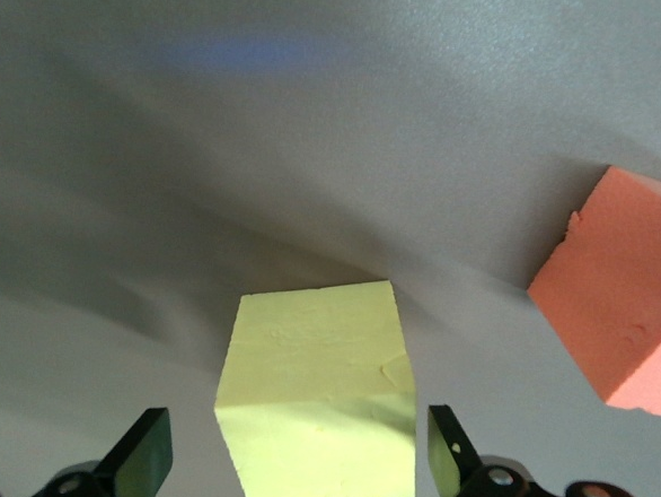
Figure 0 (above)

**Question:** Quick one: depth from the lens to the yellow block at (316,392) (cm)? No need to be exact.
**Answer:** 13 centimetres

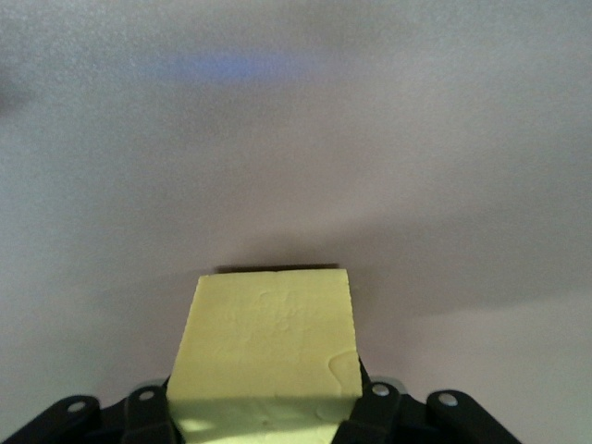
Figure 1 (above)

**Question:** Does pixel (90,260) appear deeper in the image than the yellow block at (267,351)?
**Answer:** Yes

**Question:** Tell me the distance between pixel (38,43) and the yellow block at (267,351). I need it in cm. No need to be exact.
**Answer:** 12 centimetres

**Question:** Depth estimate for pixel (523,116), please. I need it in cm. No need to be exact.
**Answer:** 12 centimetres

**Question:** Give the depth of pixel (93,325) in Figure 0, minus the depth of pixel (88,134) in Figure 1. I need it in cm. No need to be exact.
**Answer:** 6 centimetres

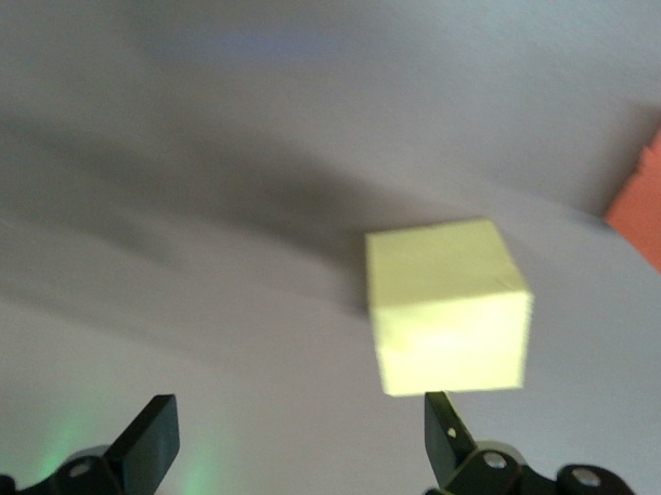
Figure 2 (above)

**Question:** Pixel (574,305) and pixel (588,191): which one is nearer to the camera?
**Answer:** Pixel (588,191)

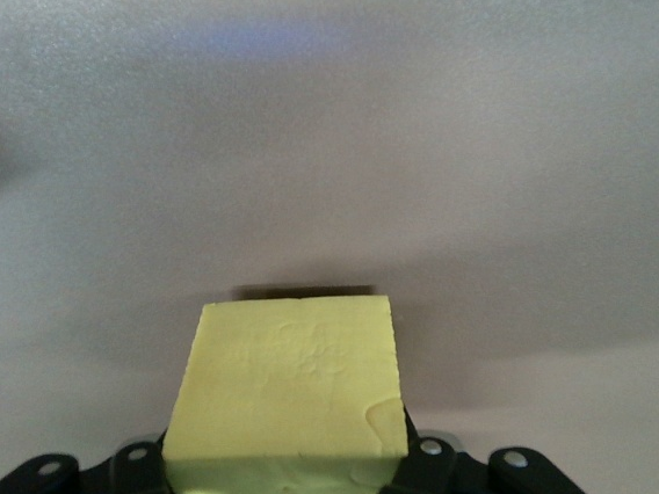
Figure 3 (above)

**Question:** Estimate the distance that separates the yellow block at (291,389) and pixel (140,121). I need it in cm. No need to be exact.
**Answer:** 9 centimetres

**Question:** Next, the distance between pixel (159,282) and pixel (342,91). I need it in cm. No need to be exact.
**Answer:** 10 centimetres

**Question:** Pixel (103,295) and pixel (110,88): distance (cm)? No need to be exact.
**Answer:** 8 centimetres

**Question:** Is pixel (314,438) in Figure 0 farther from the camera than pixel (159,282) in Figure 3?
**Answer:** No

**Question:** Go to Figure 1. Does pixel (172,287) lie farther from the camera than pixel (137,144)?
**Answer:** Yes

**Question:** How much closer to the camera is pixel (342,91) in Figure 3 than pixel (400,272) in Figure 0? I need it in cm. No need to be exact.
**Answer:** 4 centimetres

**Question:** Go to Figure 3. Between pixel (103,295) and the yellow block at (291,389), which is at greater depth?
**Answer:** Pixel (103,295)

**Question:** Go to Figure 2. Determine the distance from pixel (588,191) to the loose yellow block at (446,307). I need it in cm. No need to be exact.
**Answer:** 10 centimetres

